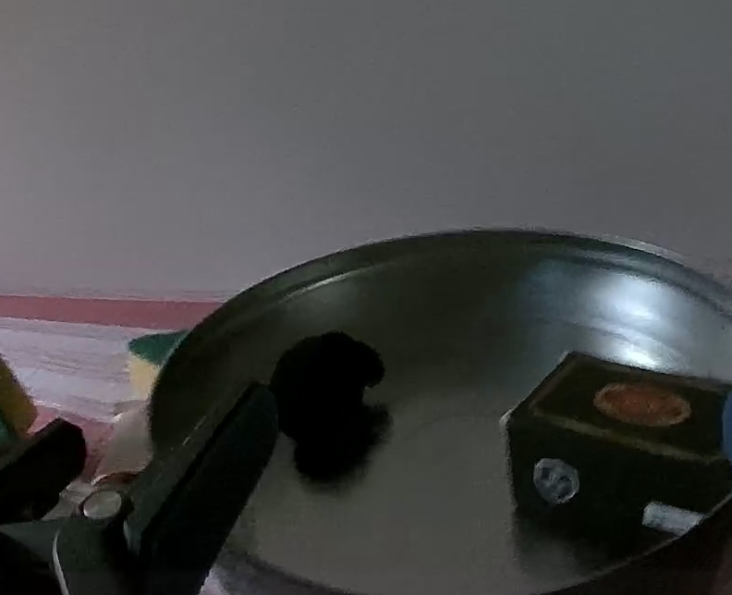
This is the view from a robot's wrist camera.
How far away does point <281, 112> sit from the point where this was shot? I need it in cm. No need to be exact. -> About 45 cm
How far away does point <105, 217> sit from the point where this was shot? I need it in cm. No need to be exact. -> About 54 cm
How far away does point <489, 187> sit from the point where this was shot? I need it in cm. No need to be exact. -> About 43 cm
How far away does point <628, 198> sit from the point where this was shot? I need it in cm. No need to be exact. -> About 41 cm
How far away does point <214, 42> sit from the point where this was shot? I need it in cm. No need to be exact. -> About 43 cm
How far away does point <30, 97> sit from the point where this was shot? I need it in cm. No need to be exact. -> About 51 cm
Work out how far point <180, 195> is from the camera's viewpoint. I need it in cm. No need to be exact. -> About 51 cm
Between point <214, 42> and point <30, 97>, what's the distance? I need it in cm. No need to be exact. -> About 25 cm
